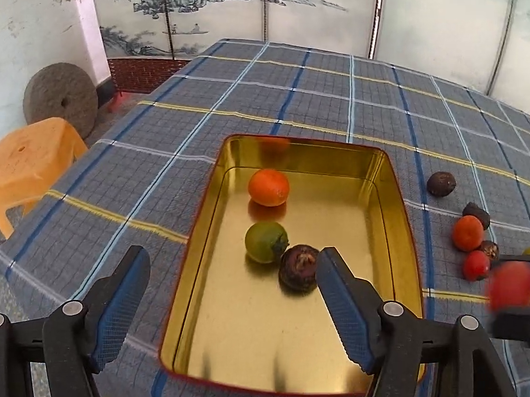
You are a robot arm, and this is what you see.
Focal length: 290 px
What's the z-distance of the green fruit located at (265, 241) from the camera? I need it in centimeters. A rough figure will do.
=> ~23cm.
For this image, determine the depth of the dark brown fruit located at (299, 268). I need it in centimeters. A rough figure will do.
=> ~21cm.
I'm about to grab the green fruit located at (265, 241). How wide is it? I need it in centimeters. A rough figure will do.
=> ~4cm.
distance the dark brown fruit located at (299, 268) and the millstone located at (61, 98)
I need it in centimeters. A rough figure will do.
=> ~153cm.
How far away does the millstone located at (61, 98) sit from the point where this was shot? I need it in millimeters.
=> ~1306mm.
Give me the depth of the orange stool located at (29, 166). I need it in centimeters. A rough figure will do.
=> ~62cm.
